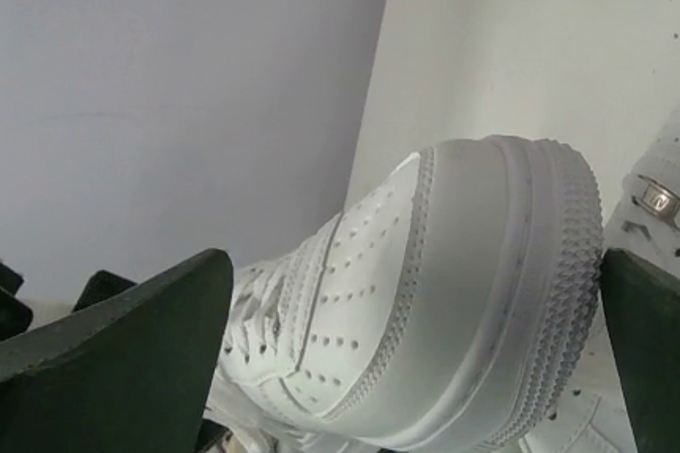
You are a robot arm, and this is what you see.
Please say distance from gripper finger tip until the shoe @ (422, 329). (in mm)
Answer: From the fingertips, the distance to the shoe @ (422, 329) comes to 16 millimetres.
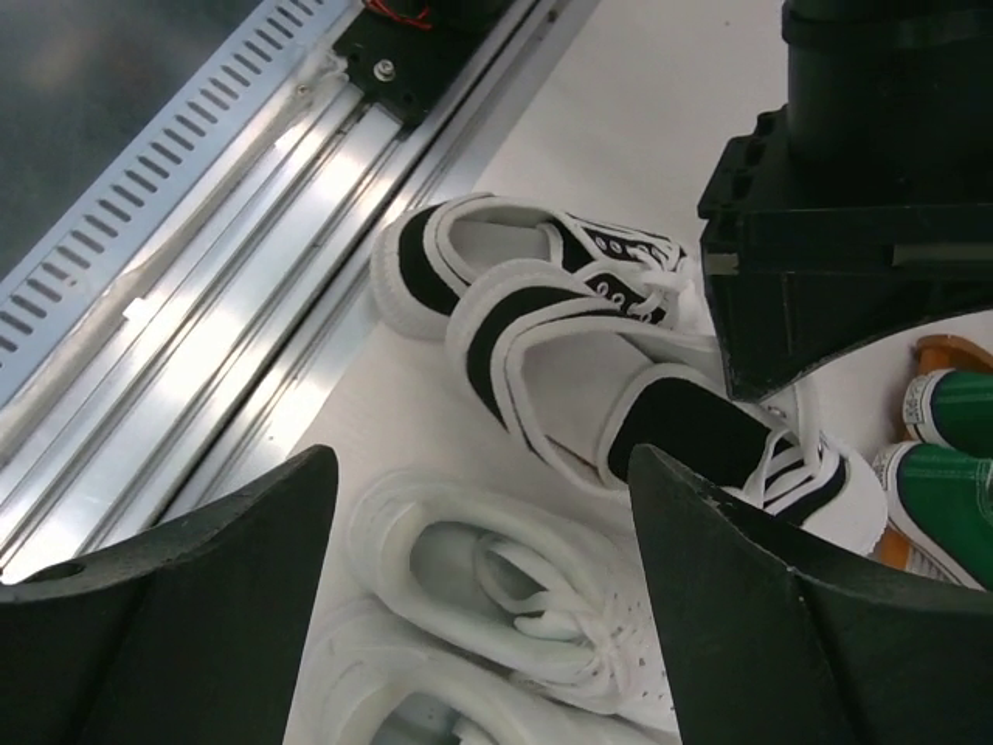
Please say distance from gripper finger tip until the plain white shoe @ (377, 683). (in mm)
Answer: From the fingertips, the distance to the plain white shoe @ (377, 683) comes to 147 millimetres.
